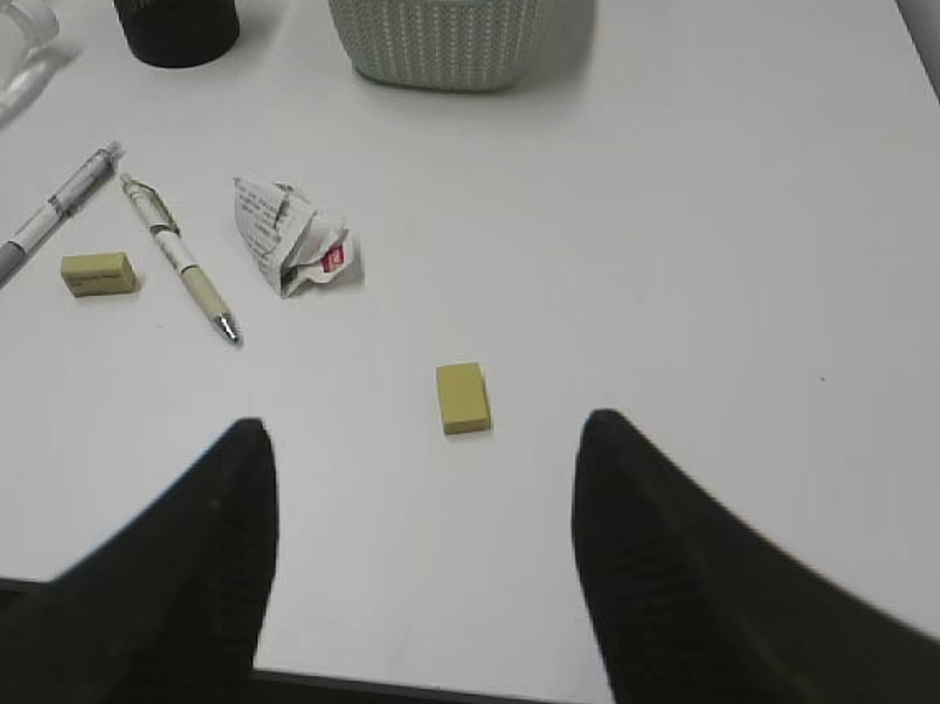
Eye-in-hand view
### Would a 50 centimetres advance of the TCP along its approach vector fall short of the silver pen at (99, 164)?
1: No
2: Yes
1

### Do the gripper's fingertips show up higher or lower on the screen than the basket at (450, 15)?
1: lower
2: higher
1

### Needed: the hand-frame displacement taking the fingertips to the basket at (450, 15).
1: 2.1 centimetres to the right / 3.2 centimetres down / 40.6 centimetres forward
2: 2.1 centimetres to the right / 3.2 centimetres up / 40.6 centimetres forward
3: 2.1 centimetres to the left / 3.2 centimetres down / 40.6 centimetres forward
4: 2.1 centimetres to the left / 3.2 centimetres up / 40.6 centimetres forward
2

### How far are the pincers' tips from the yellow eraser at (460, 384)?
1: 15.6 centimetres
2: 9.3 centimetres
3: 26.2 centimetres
3

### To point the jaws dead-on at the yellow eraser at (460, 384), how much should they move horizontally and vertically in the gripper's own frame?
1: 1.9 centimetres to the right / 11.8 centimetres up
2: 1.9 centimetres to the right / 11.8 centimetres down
2

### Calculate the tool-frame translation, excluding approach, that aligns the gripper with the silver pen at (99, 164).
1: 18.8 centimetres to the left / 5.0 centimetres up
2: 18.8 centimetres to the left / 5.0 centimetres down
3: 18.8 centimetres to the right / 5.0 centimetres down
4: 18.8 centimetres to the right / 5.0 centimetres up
2

